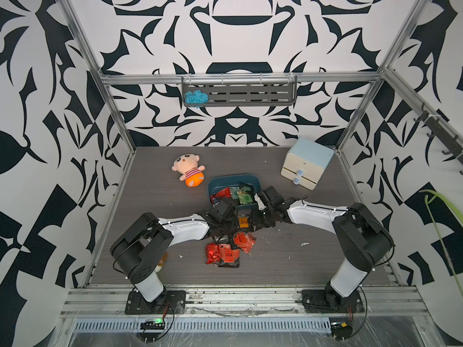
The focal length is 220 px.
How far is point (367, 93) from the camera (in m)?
0.99
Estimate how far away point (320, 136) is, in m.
1.22
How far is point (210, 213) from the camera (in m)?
0.73
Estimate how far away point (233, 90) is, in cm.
95.4
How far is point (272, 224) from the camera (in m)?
0.86
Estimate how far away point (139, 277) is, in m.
0.46
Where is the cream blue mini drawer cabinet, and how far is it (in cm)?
(304, 164), 97.3 cm
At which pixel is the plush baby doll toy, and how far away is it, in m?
(187, 164), 1.047 m
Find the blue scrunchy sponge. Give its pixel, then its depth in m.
(197, 98), 0.921 m
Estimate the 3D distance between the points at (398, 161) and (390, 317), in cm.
55.6
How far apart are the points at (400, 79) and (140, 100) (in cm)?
108.6
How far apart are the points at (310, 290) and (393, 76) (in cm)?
86.7
